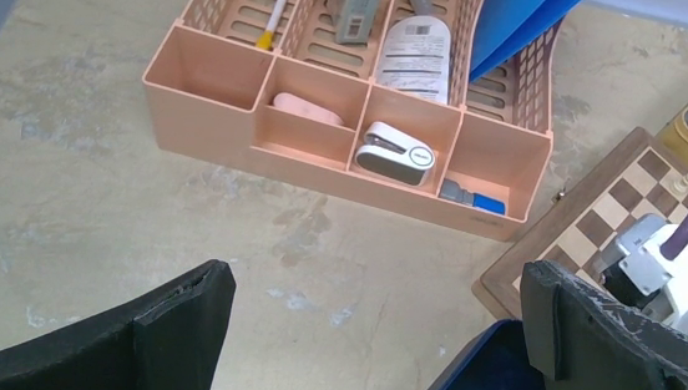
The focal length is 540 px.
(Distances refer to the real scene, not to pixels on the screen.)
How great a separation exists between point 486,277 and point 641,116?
327 millimetres

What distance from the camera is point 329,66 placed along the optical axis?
55.4 centimetres

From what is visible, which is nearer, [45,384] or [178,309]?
[45,384]

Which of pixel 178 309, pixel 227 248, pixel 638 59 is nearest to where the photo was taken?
pixel 178 309

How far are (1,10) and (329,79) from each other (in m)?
0.331

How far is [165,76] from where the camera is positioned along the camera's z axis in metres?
0.445

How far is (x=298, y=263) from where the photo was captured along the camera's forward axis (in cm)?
45.0

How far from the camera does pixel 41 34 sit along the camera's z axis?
20.45 inches

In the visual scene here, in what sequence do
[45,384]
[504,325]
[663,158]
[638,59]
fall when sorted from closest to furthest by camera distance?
1. [45,384]
2. [504,325]
3. [663,158]
4. [638,59]

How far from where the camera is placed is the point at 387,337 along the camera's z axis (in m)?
0.430

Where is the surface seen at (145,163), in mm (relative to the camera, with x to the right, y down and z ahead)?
(-165, -26, 472)

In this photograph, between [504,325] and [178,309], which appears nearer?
[178,309]

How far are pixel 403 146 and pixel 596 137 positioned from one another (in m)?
0.258

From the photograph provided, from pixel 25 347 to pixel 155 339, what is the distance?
0.021 m

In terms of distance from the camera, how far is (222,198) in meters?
0.467

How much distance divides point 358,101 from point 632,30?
45.9 centimetres

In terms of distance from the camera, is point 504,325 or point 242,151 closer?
point 504,325

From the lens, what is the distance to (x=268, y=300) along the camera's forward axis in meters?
0.431

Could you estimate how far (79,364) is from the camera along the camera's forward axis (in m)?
0.085

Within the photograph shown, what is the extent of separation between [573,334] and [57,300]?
39.7 cm

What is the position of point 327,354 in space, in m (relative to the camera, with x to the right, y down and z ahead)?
(-0.012, 0.122, 0.418)

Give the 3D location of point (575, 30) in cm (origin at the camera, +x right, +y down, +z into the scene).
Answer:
(29.8, -21.2, 65.4)

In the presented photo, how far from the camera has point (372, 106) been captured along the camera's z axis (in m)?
0.455
